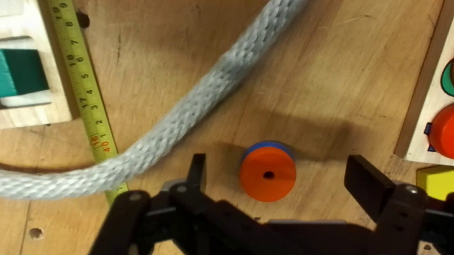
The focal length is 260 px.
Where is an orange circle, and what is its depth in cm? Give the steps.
Position in the image: (268, 188)
Edges: (267, 141), (267, 202)
Apparent span = 202 − 141 = 61 px
Actual span ≈ 4.2 cm
Depth = focal length × actual span ÷ apparent span = 260 × 4.2 ÷ 61 = 17.9 cm
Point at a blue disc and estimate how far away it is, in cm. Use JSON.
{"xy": [268, 144], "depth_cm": 17.9}
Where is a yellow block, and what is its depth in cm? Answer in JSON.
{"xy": [436, 182], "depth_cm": 18.5}
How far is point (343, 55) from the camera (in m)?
0.168
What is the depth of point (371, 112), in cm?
18.0
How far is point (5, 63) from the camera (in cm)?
13.1
